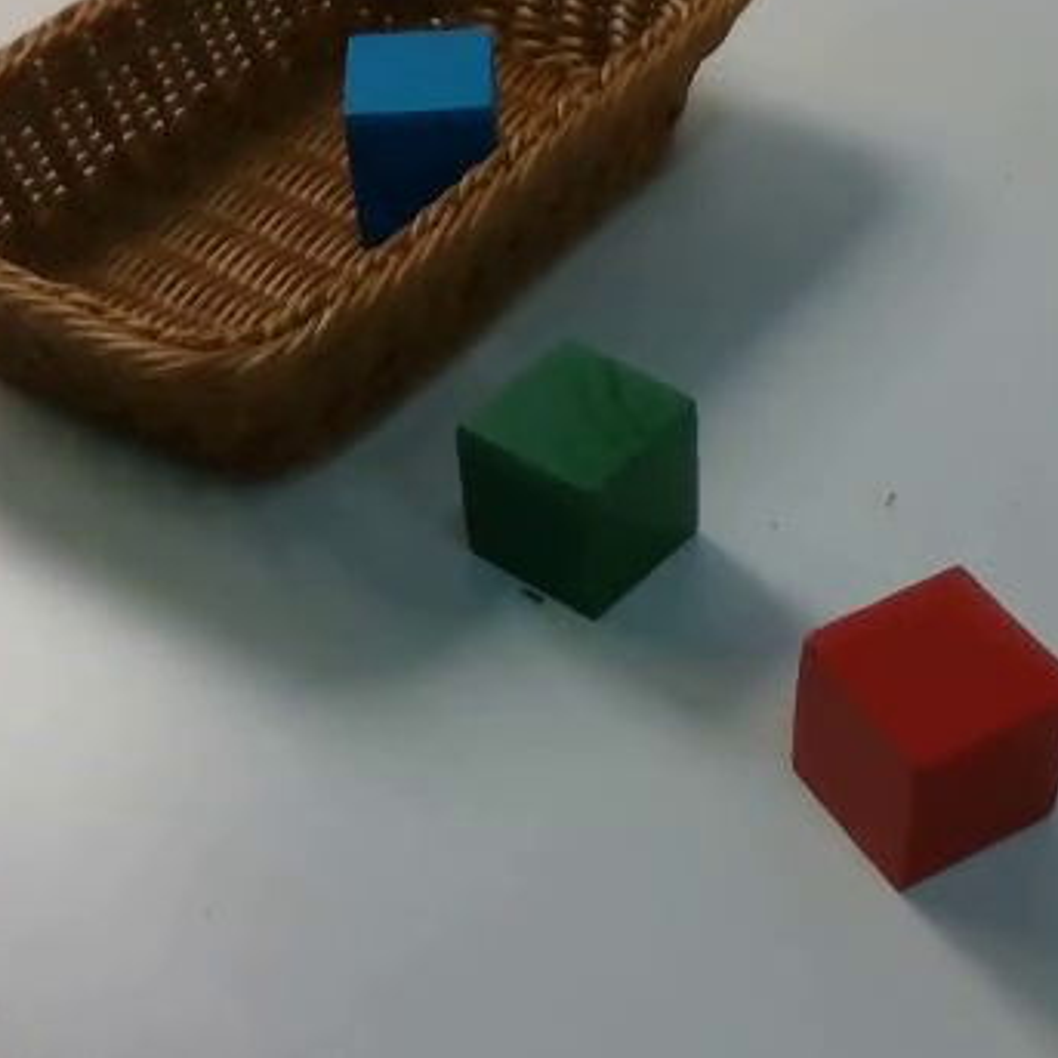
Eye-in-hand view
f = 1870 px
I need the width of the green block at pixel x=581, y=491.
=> 0.07 meters
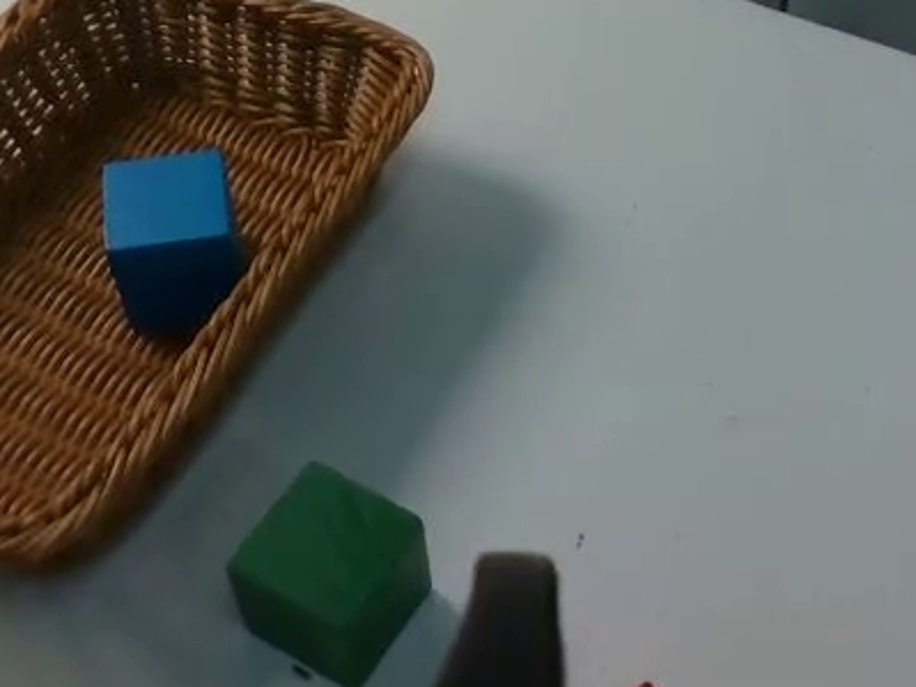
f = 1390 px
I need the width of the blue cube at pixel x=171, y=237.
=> 0.05 meters
